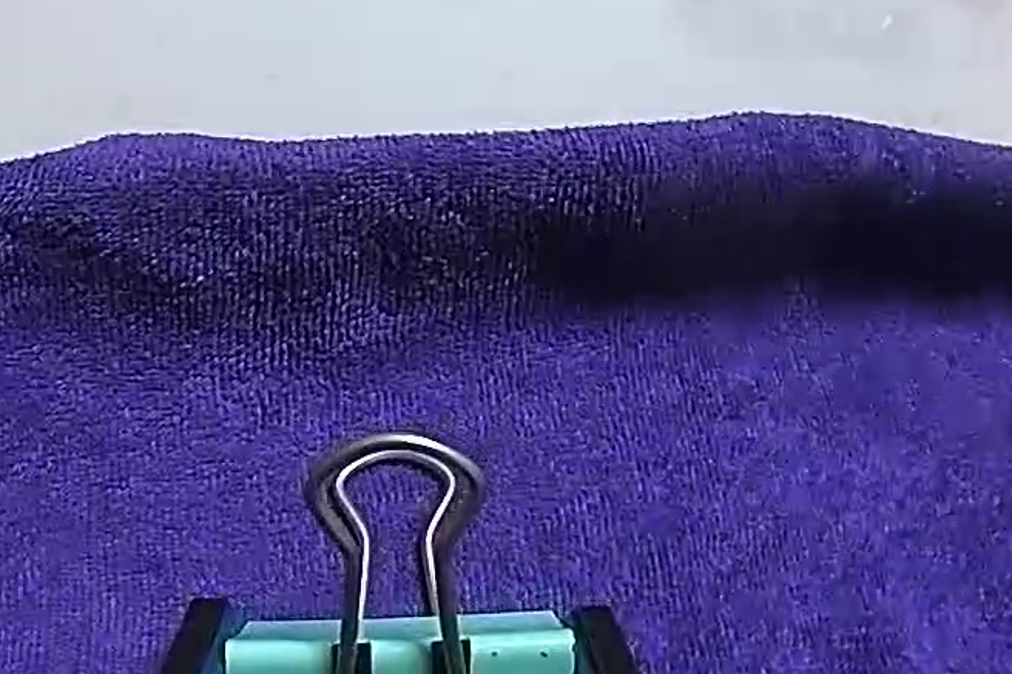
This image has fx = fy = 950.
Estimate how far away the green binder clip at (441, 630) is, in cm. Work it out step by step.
Actual span ~ 3.8 cm
Endpoints: (241, 630), (568, 630)
Span in pixels = 568 - 241 = 327 px
Depth = focal length * actual span / span in pixels = 950 * 3.8 / 327 = 11.0 cm
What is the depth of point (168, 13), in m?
0.199
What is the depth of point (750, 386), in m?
0.150
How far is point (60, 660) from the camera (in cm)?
12.1
